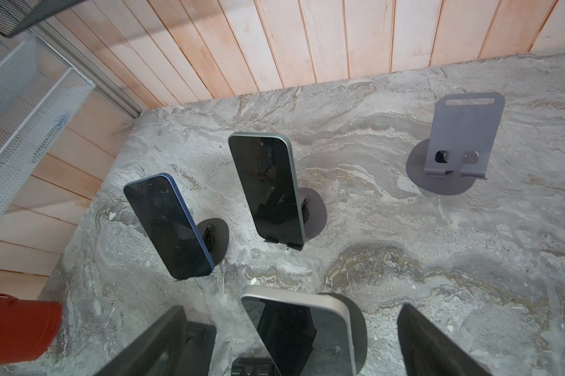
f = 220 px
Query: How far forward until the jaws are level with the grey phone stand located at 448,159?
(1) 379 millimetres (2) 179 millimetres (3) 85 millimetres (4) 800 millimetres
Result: 2
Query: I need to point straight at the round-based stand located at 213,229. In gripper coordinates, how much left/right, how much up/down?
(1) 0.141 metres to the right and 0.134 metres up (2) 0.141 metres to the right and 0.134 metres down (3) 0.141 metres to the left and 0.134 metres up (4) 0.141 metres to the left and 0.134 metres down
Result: 4
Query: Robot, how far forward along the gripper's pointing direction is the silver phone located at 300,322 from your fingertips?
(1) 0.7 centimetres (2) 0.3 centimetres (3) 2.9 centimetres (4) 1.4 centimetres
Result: 3
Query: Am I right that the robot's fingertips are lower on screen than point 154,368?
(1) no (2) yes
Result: 1
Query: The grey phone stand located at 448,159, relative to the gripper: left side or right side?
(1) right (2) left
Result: 1
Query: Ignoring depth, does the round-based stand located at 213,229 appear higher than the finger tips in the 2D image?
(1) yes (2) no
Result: 1
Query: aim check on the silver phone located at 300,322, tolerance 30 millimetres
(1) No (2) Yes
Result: 1
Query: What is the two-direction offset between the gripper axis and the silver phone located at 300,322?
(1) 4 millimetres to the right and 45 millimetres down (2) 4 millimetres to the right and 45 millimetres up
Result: 1
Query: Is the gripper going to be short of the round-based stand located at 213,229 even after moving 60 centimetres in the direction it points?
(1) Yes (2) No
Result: 2
